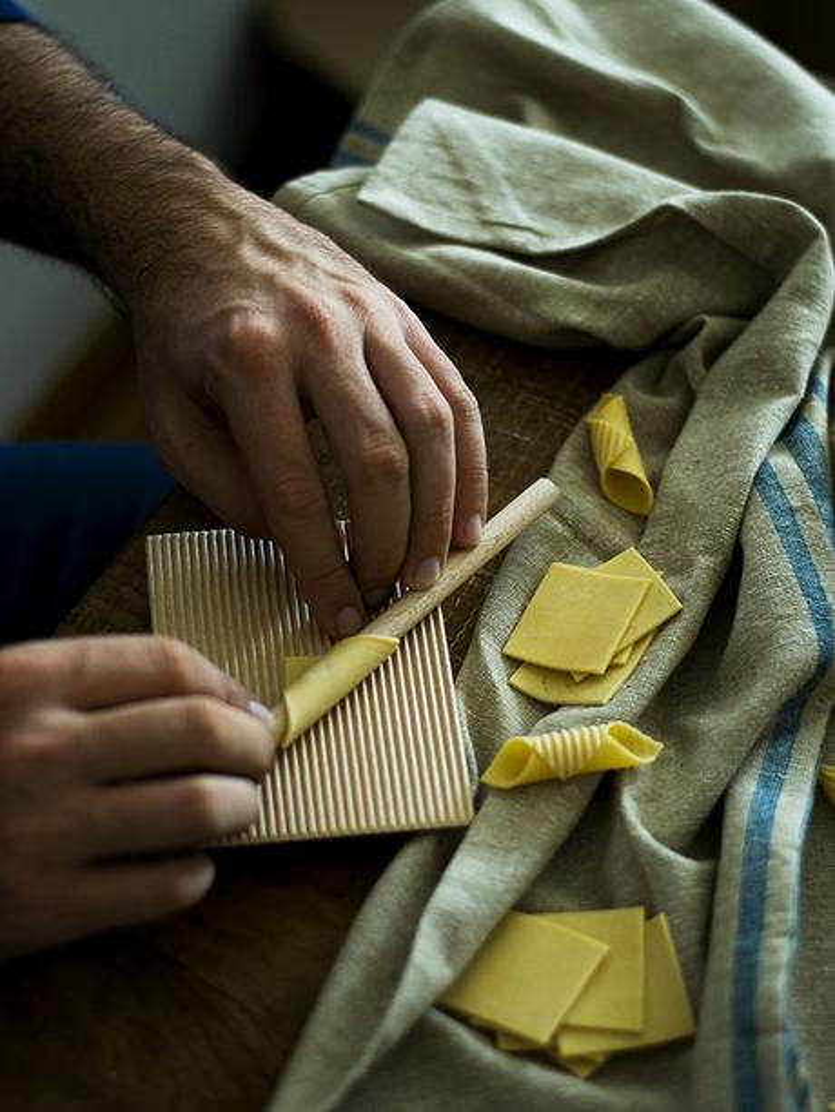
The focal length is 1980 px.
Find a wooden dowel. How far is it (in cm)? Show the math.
Pixel: (443, 588)
Endpoints: (276, 730), (552, 483)
Size in the image = √((552 − 276)² + (730 − 483)²) = 370 px
Real size ≈ 12.9 cm
Distance from the camera = focal length × real size ÷ size in the image = 1980 × 12.9 ÷ 370 = 69.0 cm
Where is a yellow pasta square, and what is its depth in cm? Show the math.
Pixel: (525, 976)
Endpoints: (454, 1011), (599, 942)
Size in the image = √((599 − 454)² + (1011 − 942)²) = 161 px
Real size ≈ 4.9 cm
Distance from the camera = focal length × real size ÷ size in the image = 1980 × 4.9 ÷ 161 = 60.3 cm
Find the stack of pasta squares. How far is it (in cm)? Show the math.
Pixel: (576, 985)
Endpoints: (445, 993), (685, 985)
Size in the image = √((685 − 445)² + (993 − 985)²) = 240 px
Real size ≈ 7.3 cm
Distance from the camera = focal length × real size ÷ size in the image = 1980 × 7.3 ÷ 240 = 60.2 cm
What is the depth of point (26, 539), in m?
0.839
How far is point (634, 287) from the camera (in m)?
0.773
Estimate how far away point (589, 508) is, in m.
0.725
